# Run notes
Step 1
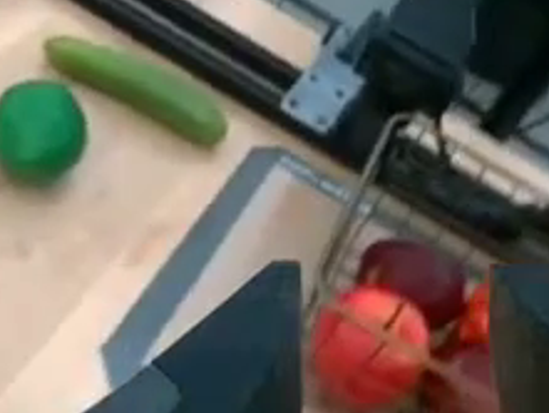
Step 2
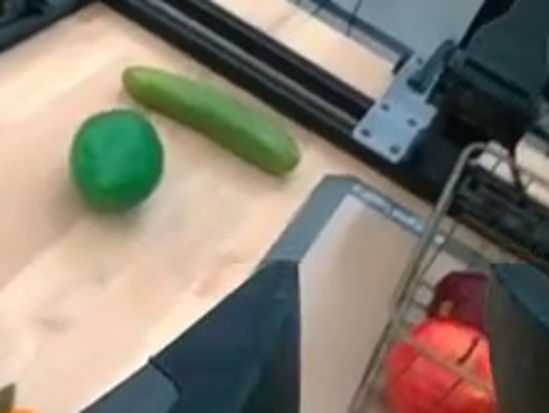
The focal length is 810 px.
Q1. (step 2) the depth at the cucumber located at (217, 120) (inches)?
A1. 26.7 in

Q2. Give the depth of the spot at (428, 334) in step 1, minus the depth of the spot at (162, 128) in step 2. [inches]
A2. -4.6 in

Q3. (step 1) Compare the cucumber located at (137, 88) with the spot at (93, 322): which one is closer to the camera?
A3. the spot at (93, 322)

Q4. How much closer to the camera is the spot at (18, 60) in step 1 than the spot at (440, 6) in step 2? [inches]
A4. 87.2 in

